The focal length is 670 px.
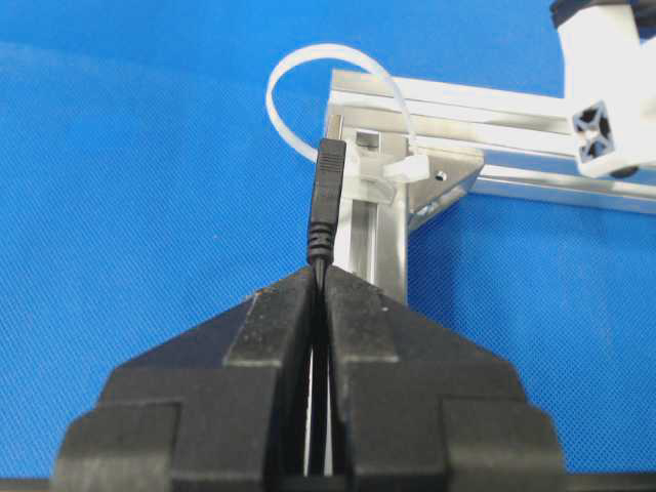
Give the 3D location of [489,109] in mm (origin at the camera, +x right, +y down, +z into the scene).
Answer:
(62, -55, 250)

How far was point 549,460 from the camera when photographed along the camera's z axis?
7.8 centimetres

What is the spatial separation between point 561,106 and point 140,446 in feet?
0.72

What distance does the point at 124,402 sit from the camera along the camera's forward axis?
0.271ft

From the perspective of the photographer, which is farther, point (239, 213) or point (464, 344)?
point (239, 213)

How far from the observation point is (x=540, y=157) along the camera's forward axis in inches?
9.53

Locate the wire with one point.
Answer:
(325, 204)

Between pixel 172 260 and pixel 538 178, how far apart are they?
14.0cm

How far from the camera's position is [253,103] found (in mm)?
277

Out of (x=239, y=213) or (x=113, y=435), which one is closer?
(x=113, y=435)

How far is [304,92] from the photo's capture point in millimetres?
283

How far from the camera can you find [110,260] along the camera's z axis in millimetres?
233

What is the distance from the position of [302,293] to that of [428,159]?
12.5 cm

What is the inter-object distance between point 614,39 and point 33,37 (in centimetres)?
24.6

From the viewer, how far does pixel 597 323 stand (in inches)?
9.48

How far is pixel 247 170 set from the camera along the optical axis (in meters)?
0.26

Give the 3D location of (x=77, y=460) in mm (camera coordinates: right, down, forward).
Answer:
(-29, 24, 77)

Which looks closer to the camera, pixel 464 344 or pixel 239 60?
pixel 464 344
